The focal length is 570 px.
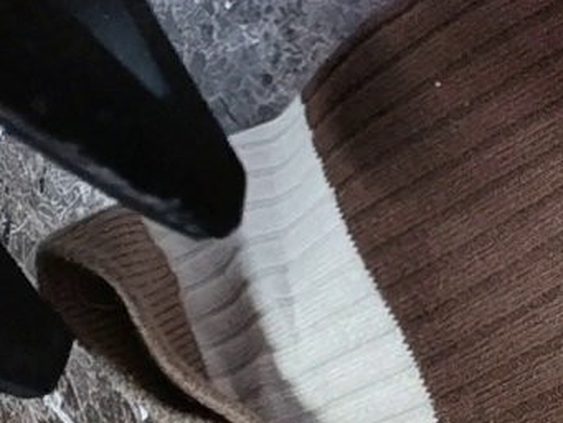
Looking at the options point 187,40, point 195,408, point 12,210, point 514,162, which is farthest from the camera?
point 12,210

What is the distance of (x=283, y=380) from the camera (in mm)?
95

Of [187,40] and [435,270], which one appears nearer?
[435,270]

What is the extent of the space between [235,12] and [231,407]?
0.285 feet

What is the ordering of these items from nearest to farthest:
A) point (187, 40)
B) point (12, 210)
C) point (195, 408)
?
point (195, 408)
point (187, 40)
point (12, 210)

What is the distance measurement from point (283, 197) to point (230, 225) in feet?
0.135

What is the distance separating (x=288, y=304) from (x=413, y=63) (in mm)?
46

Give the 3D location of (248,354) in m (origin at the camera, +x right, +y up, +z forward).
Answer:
(-0.006, -0.026, 0.100)

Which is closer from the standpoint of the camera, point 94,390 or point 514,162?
point 514,162

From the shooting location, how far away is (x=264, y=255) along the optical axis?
0.102 metres

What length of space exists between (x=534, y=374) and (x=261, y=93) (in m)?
0.077

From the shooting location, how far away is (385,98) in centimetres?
9.1

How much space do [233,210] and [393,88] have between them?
0.134 ft

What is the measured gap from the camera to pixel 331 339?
9.1 cm

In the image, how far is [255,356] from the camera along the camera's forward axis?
0.100m

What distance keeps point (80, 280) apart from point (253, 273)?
0.105ft

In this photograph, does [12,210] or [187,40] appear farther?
[12,210]

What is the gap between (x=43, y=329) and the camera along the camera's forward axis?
0.087 meters

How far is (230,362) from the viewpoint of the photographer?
0.337ft

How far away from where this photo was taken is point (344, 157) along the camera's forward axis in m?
0.095

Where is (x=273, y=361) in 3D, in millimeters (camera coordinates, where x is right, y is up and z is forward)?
(-1, -26, 97)

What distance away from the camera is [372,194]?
9.1 centimetres

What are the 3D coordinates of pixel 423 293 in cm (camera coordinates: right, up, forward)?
(2.2, -1.2, 8.4)
